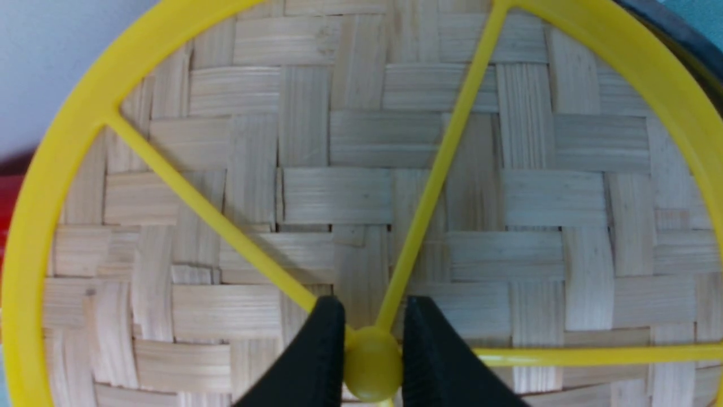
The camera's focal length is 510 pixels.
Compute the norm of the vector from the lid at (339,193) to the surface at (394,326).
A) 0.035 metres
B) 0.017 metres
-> A
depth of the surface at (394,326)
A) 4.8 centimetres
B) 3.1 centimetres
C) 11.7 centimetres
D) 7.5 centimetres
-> C
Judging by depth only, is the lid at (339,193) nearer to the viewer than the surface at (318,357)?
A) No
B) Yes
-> A
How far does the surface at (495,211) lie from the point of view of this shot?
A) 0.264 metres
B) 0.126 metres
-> B
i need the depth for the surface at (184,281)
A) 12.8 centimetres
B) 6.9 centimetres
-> A
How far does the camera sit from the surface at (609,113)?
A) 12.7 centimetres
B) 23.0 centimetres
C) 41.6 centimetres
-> A
